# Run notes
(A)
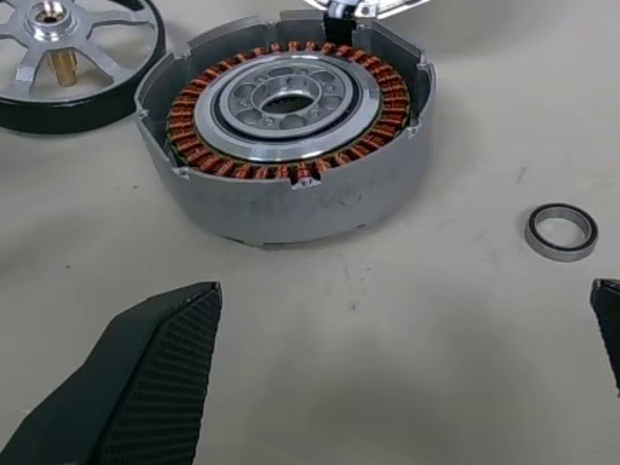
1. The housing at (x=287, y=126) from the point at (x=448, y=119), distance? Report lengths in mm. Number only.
62
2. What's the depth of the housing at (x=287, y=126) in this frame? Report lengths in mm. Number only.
177
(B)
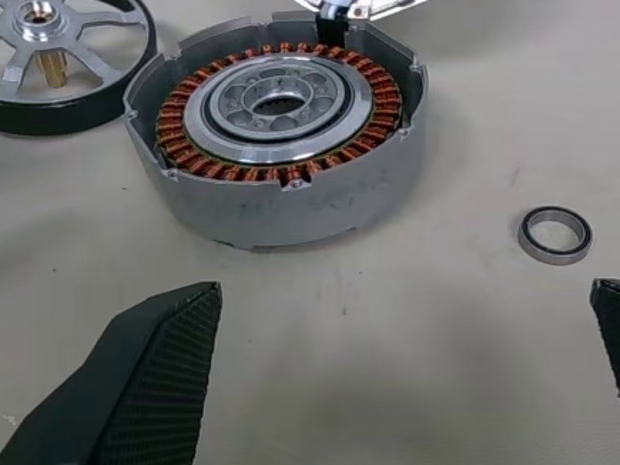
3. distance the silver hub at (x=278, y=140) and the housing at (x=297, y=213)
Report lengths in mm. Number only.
26
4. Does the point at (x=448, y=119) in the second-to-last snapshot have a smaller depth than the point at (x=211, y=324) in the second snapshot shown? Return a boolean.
false
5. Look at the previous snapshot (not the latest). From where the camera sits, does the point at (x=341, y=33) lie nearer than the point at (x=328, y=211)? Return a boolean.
false
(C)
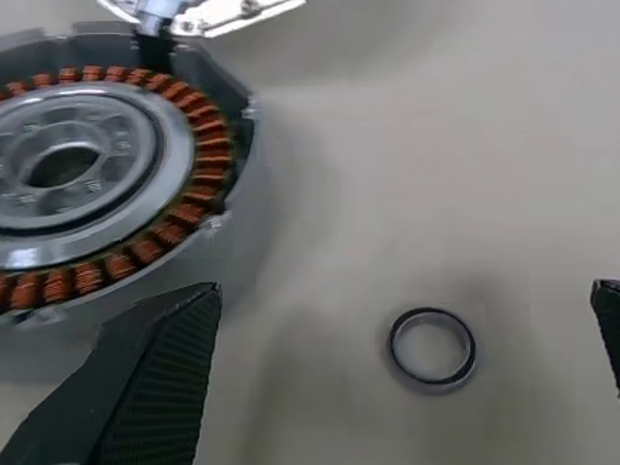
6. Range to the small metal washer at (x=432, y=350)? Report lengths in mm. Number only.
122
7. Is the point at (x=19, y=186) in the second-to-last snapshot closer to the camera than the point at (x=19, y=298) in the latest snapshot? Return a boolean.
false
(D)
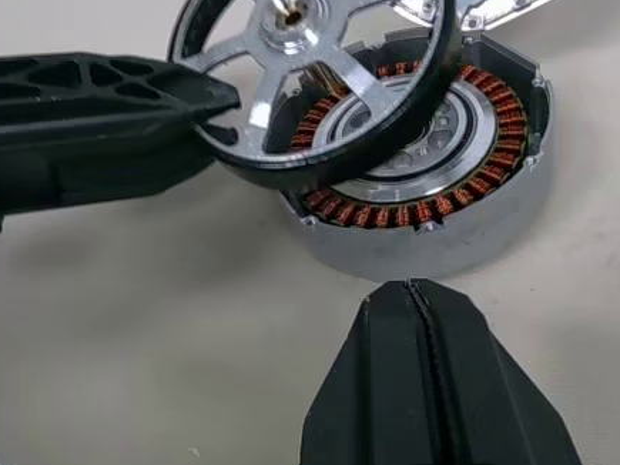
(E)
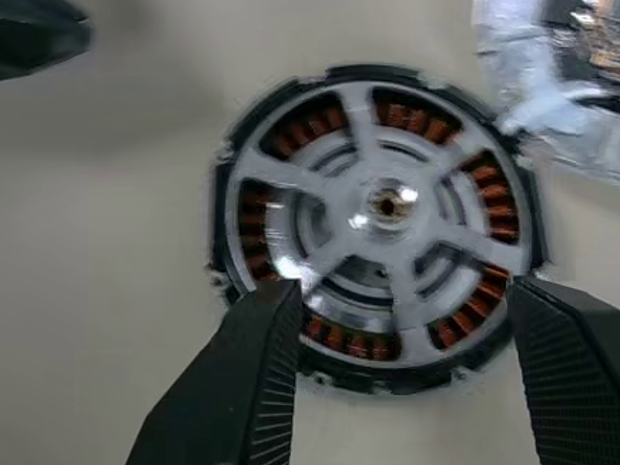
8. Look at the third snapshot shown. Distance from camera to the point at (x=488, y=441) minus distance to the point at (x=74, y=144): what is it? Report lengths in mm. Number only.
-31
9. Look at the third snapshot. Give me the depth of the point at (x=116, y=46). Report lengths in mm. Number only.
158
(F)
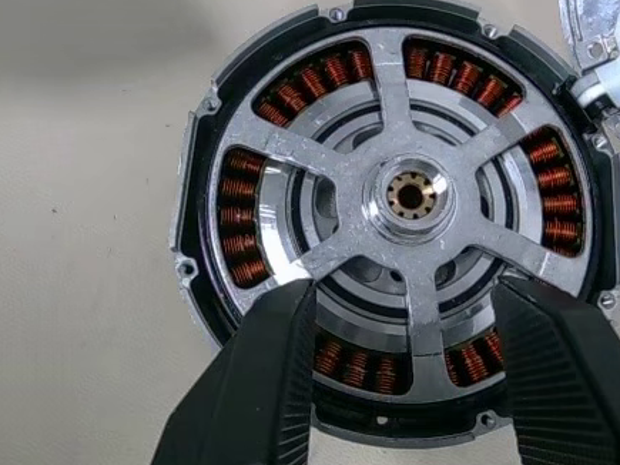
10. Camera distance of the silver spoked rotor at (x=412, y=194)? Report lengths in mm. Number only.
114
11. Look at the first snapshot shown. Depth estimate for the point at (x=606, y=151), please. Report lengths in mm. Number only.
176
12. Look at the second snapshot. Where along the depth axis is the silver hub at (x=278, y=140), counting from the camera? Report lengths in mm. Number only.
168
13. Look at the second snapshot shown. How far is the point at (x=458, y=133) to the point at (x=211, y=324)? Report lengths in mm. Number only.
129
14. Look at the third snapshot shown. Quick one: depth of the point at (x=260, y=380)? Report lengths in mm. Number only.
120
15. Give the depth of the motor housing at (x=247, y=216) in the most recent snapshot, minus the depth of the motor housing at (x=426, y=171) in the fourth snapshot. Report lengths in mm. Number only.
-50
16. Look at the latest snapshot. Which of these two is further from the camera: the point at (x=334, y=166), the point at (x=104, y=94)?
point at (x=104, y=94)
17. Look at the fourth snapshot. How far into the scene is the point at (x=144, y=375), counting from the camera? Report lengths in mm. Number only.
183
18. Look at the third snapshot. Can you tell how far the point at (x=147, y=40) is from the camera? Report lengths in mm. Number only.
154
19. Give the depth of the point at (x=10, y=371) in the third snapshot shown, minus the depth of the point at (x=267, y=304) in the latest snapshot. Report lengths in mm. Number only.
39
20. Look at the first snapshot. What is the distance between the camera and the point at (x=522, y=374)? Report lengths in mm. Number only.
133
